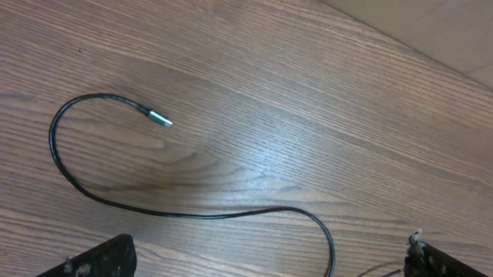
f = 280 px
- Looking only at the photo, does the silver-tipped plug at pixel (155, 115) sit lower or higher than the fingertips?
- higher
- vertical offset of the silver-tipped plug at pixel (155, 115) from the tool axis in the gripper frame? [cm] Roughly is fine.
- 3 centimeters down
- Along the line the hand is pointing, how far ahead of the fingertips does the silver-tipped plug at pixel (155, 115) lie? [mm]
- 248 millimeters
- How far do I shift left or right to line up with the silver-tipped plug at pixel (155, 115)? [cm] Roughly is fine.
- 14 centimeters left
